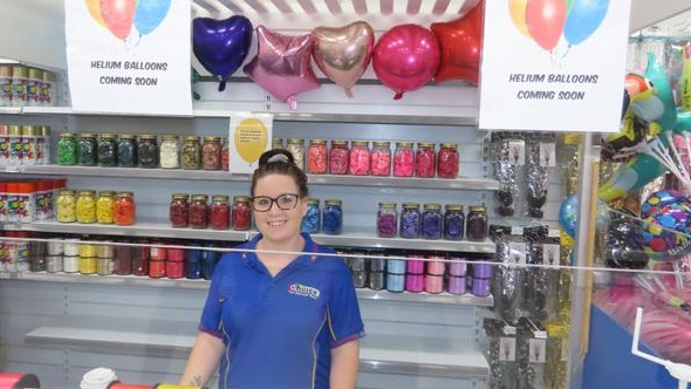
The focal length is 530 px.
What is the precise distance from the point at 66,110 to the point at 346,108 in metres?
1.52

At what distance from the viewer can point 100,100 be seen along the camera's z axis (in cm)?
144

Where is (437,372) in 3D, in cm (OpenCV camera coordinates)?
(27, 51, 155)

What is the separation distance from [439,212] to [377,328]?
4.25ft

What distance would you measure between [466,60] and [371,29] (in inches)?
18.8

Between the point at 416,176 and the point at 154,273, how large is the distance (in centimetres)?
142

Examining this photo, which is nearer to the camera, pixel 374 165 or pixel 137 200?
pixel 374 165

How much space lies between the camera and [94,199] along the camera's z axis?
3.07m

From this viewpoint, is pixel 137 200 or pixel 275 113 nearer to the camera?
pixel 275 113

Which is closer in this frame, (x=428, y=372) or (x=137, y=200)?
(x=428, y=372)

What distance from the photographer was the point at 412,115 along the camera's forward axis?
273cm

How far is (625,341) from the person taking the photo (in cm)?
139

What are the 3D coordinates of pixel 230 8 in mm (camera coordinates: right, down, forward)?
(-620, -998, 2858)

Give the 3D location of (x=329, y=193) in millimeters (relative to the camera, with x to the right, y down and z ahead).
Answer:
(-98, -4, 3286)

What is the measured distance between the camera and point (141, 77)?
4.62 ft

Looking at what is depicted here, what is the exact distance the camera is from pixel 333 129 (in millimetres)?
3235

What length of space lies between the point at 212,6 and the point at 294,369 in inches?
82.5

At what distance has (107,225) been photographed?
303 centimetres

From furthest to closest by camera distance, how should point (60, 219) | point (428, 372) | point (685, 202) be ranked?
point (60, 219) → point (685, 202) → point (428, 372)

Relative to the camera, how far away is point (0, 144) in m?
3.11

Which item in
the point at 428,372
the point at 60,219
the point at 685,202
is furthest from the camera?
the point at 60,219

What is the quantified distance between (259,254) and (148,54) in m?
0.62

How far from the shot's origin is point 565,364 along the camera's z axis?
2026 millimetres
